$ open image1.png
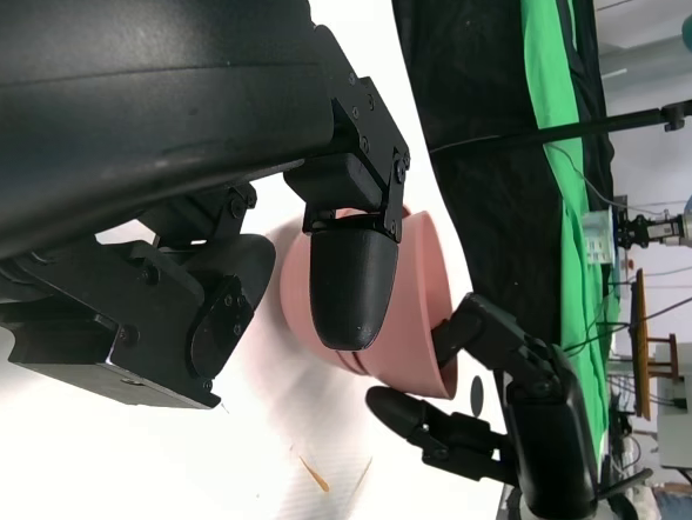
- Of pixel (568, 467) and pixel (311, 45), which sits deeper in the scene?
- pixel (568, 467)
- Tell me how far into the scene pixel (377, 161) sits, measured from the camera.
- 12.5 centimetres
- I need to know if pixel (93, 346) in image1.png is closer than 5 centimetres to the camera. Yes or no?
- no
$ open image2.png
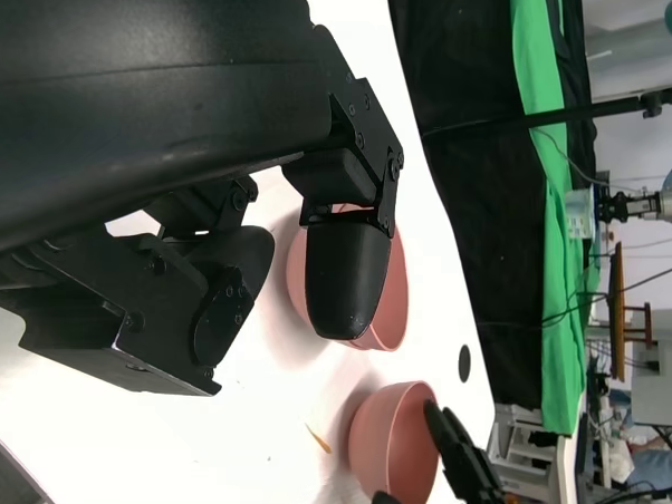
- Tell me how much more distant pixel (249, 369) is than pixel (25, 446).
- 11.5 centimetres
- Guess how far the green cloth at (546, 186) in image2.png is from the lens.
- 83.9 centimetres
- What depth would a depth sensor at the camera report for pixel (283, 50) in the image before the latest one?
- 8.6 centimetres
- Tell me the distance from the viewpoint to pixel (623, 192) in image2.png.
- 120.3 centimetres
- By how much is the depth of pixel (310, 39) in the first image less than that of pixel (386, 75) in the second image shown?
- 41.5 centimetres
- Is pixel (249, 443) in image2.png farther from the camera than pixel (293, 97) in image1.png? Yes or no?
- yes
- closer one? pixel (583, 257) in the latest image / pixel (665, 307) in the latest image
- pixel (583, 257) in the latest image
